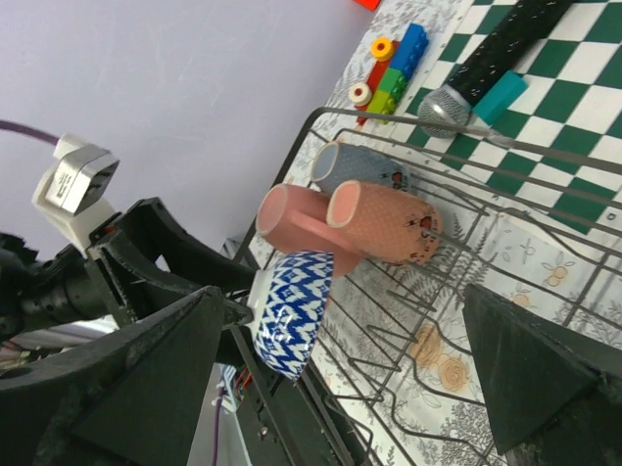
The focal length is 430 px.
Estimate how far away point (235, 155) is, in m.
0.800
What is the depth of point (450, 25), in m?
0.529
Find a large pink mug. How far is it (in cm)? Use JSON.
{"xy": [290, 224], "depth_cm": 41.3}
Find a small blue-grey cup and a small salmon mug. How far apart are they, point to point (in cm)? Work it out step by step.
Small blue-grey cup: at (348, 162), depth ≈ 39.9 cm
Small salmon mug: at (379, 215), depth ≈ 35.0 cm
Difference in the image plane ≈ 5.9 cm
Depth difference = 39.9 - 35.0 = 4.9 cm
Total distance = √(difference in the image plane² + depth difference²) = √(5.9² + 4.9²) = 7.7 cm
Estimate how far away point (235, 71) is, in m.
0.742
